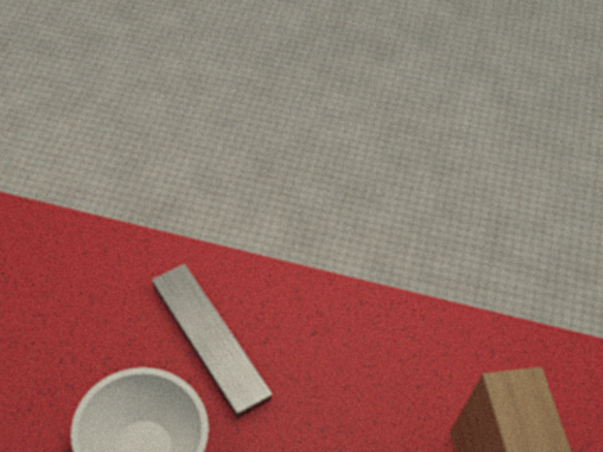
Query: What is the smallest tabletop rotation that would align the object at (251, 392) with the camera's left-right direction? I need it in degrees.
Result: 57
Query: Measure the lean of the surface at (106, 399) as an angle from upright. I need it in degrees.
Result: 31
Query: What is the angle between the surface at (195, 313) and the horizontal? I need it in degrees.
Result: 0
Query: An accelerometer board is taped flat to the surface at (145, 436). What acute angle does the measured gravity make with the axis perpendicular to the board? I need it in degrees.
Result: 0
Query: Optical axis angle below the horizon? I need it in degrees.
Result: 54
